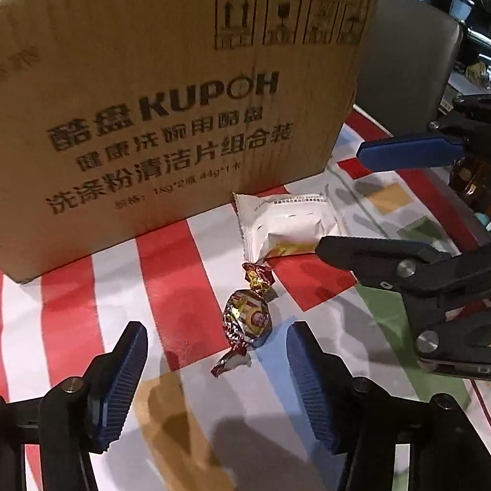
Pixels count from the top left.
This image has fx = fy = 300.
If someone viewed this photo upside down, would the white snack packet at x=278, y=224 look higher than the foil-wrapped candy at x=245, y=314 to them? No.
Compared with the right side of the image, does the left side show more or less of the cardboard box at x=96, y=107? More.
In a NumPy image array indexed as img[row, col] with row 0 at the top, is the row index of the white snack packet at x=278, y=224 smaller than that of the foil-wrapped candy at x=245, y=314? Yes.
